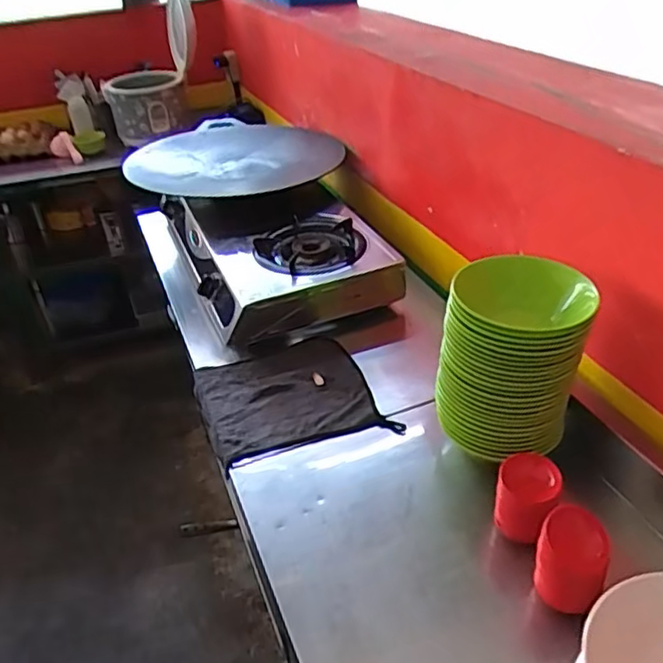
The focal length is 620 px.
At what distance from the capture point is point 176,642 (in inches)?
64.16

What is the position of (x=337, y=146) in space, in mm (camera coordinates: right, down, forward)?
(15, -490, 1647)

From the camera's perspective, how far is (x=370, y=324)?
1261 mm

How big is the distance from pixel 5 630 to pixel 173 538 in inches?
19.55

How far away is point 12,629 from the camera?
172.5 cm

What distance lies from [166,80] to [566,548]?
218.8cm

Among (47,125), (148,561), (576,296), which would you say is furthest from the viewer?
(47,125)

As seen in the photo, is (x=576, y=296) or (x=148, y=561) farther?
(x=148, y=561)

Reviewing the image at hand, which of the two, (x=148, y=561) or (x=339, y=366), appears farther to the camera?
(x=148, y=561)

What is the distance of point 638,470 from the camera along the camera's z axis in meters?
0.915

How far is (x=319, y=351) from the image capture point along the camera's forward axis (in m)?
1.158

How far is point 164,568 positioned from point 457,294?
1434 mm

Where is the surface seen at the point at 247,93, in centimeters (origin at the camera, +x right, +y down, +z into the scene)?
(-33.3, -94.6, 246.9)

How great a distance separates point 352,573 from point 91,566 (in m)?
1.600

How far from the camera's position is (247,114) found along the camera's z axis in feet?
8.066

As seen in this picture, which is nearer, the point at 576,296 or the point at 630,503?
the point at 576,296

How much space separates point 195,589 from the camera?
1.768 m

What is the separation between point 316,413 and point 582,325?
448mm

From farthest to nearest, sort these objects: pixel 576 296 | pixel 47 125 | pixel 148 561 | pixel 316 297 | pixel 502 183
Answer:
pixel 47 125
pixel 148 561
pixel 316 297
pixel 502 183
pixel 576 296

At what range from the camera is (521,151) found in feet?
3.139

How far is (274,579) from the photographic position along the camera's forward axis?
77.1 cm

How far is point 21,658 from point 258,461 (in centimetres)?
120.4

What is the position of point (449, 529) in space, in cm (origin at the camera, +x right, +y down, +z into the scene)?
(15.5, 26.0, 81.5)
